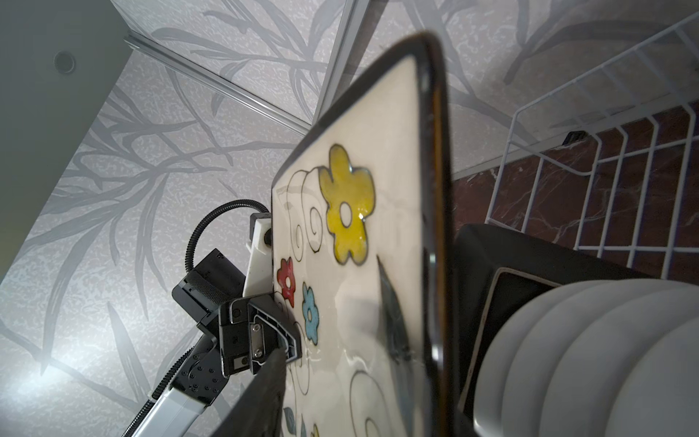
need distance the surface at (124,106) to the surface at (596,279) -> Approx. 39.1 in.
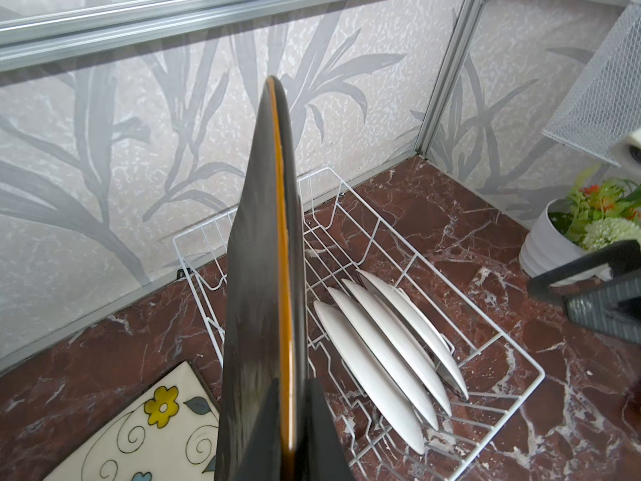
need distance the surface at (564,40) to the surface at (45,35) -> Approx. 31.0 in.
